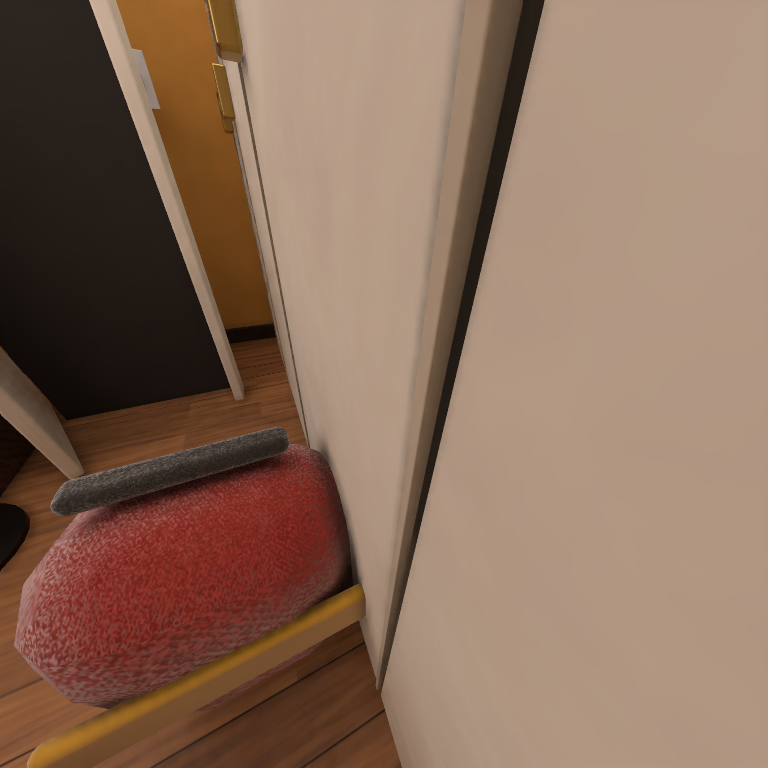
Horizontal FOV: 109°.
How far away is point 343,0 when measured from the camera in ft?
0.418

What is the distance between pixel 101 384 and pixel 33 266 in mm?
586

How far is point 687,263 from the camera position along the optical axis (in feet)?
0.149

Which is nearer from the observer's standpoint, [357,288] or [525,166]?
[525,166]

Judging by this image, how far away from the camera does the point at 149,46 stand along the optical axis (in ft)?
4.313

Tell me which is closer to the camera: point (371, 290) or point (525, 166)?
point (525, 166)

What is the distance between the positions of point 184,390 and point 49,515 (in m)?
0.750

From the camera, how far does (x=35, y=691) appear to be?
0.701 meters

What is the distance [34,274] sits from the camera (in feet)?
3.682

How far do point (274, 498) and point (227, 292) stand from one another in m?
2.018

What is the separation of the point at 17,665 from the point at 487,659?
1.353m

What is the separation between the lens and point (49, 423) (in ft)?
3.959

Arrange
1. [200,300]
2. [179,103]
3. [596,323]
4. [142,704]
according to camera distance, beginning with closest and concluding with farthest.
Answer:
[596,323]
[142,704]
[200,300]
[179,103]

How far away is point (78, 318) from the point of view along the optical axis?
1255 mm

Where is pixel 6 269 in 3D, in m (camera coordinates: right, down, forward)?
(-1.501, -0.455, 1.084)

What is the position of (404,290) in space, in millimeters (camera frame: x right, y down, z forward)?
(10, -46, 134)

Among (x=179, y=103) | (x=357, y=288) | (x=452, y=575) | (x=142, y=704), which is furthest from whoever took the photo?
(x=179, y=103)

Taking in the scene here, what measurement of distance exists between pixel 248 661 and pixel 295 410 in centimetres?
121.0

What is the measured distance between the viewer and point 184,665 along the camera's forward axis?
418 millimetres

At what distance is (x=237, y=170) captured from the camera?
1680 mm

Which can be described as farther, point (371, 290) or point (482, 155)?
point (371, 290)

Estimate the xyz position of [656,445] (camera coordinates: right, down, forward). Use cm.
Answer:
(5.5, 1.2, 5.5)

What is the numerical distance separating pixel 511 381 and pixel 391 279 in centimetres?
8.8
